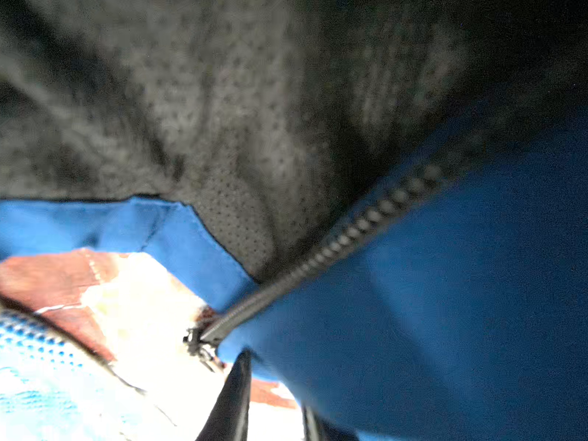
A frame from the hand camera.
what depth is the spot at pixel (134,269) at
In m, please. 0.09
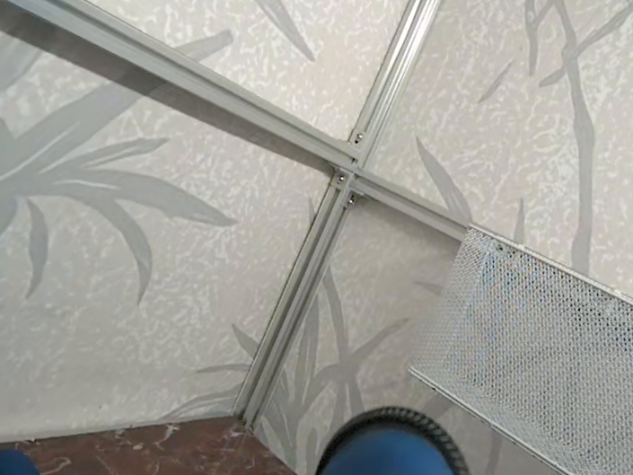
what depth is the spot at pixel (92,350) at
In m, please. 0.75
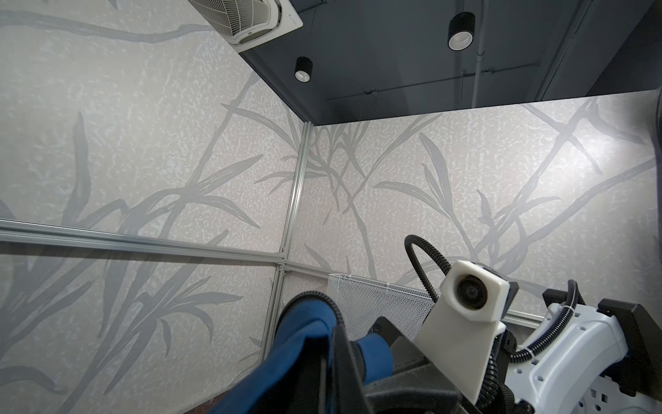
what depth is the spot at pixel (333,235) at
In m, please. 0.88
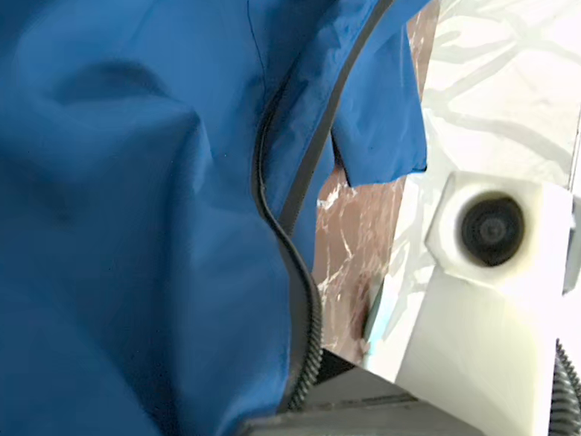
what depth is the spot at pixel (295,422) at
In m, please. 0.10
